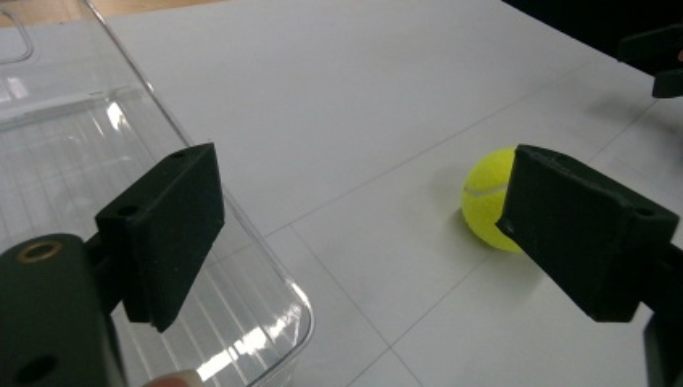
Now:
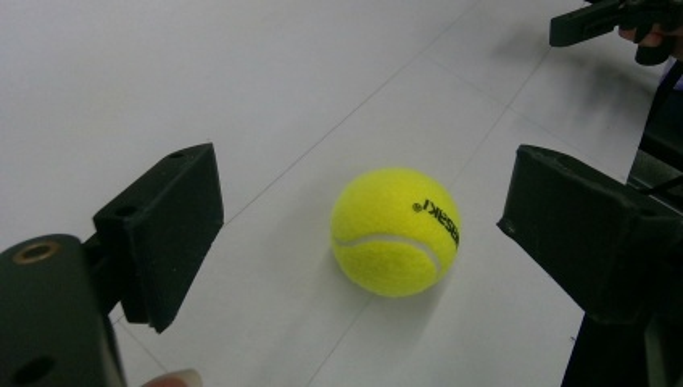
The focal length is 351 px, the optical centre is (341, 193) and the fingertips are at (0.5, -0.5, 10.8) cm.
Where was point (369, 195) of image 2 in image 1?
[496, 164]
